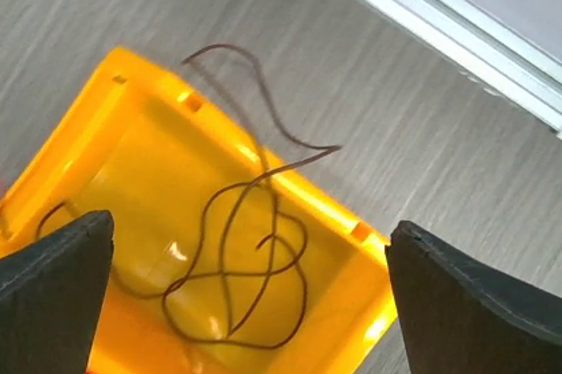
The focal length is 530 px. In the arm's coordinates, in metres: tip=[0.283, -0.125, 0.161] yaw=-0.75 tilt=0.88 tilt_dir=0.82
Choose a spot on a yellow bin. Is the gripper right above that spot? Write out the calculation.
Yellow bin: at (140, 148)
Where the gripper would land: (253, 200)
Error right in the picture ≈ -0.062 m
Error up in the picture ≈ 0.028 m
Picture right, in the arm's axes = (cos(yaw), sin(yaw)) = (cos(-0.75), sin(-0.75)) = (0.732, -0.682)
Picture up, in the arm's axes = (-sin(yaw), cos(yaw)) = (0.682, 0.732)
Move = error right × picture right + error up × picture up = -0.062 × (0.732, -0.682) + 0.028 × (0.682, 0.732) = (-0.026, 0.063) m
New position = tip + move = (0.283, -0.125) + (-0.026, 0.063) = (0.257, -0.062) m
Length of the move = √((-0.026)² + 0.063²) = 0.068 m
Lined up (within 0.02 m)? 0.068 ≥ 0.02, so no
